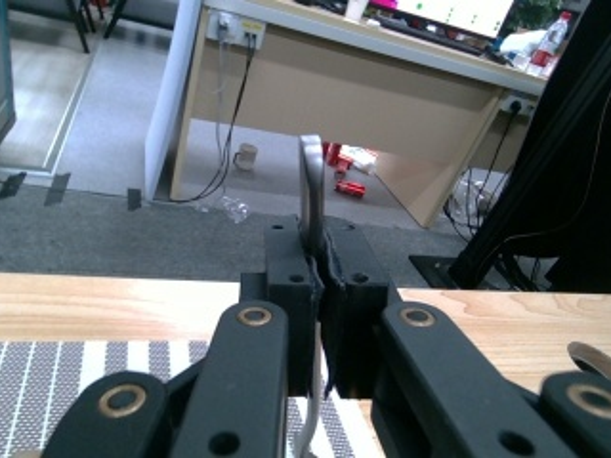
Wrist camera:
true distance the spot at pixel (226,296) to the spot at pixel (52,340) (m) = 0.1
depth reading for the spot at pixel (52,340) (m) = 0.2
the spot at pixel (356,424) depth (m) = 0.2
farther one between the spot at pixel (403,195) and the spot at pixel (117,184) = spot at pixel (403,195)
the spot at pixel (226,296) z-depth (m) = 0.3
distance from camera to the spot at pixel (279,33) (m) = 1.3
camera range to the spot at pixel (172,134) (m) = 1.4
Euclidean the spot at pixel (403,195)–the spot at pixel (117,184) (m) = 1.4
